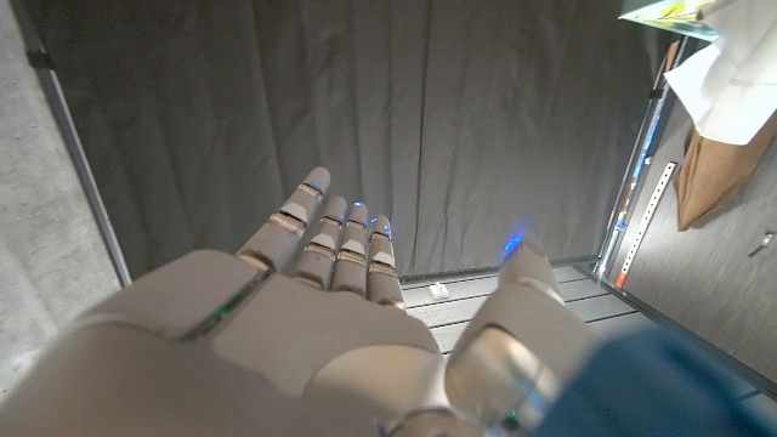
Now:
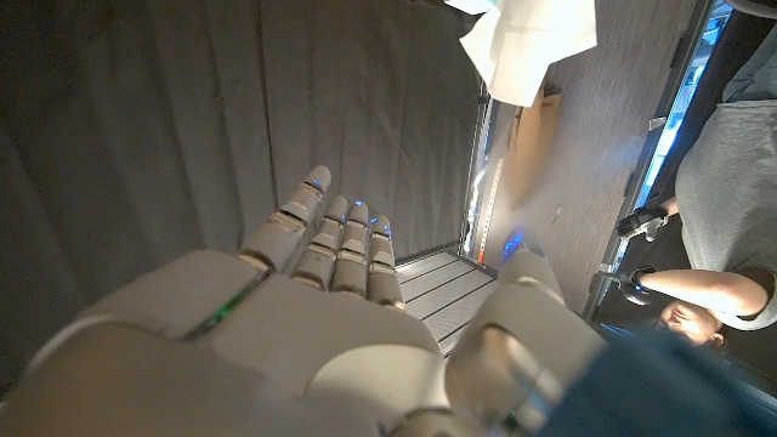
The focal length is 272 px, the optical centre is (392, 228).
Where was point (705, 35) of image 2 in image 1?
out of view
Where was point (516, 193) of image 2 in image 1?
[691, 209]
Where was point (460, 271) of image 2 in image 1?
[588, 292]
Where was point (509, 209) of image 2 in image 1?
[675, 228]
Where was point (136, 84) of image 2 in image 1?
[340, 101]
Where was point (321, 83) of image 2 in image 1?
[471, 89]
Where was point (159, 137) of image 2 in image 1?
[347, 140]
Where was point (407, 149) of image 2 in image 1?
[548, 152]
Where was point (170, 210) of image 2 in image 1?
[346, 195]
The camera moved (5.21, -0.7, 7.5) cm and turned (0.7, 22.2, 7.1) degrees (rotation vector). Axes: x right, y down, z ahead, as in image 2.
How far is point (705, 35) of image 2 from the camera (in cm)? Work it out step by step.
Same point in image 1: out of view, so can't triangulate
Depth ≈ 123.4 cm
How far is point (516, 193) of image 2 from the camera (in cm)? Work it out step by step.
Same point in image 1: (691, 209)
Lens distortion: small
Corrected for the turn = (691, 209) rotated by (-0.7, -22.2, -7.1) degrees = (519, 195)
Shift in x = 519 - 516 = 3 px, too small to triangulate
Depth ≈ 203.6 cm
